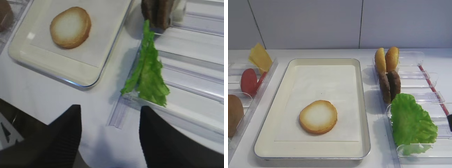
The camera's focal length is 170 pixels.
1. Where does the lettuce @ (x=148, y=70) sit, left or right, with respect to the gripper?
Right
